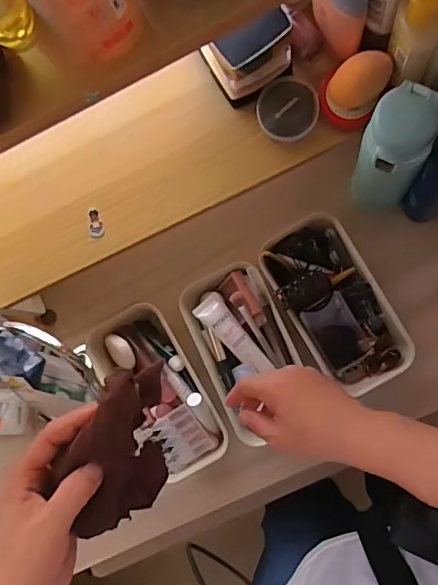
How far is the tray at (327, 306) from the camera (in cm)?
50.9
